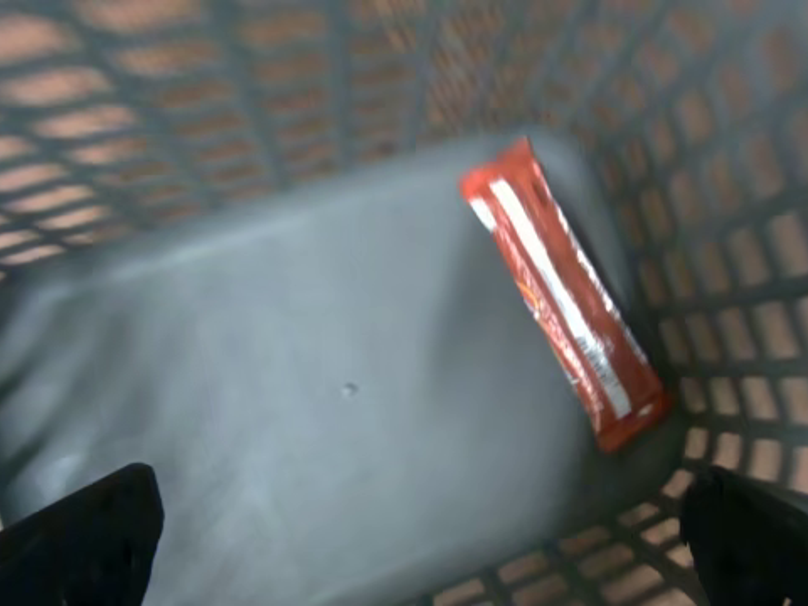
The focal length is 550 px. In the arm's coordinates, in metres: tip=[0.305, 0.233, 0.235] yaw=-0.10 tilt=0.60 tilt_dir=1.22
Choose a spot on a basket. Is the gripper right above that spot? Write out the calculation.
Basket: pixel (96, 125)
Going straight down, the gripper lands at: (353, 413)
Gap right in the image ≈ -0.097 m
Gap up in the image ≈ 0.106 m
Image right, in the arm's axes = (cos(yaw), sin(yaw)) = (cos(-0.10), sin(-0.10)) = (0.995, -0.100)
Image up, in the arm's axes = (-sin(yaw), cos(yaw)) = (0.100, 0.995)
Move = gap right · image right + gap up · image up = -0.097 · (0.995, -0.100) + 0.106 · (0.100, 0.995) = (-0.086, 0.115) m
New position = tip + move = (0.305, 0.233) + (-0.086, 0.115) = (0.219, 0.348) m
Distance to move = √((-0.086)² + 0.115²) = 0.144 m
Lined up (within 0.02 m)? 0.144 ≥ 0.02, so no
